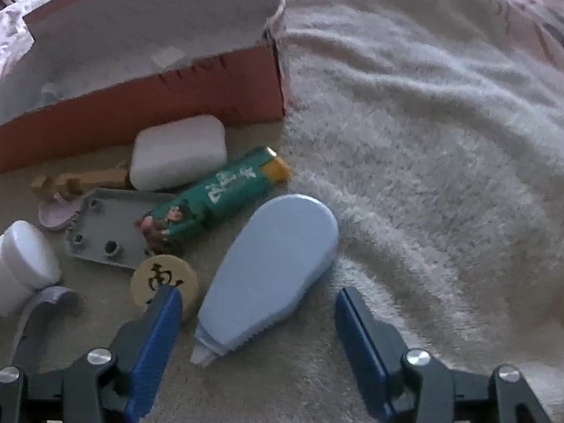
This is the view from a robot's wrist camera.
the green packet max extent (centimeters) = 8
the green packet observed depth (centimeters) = 15
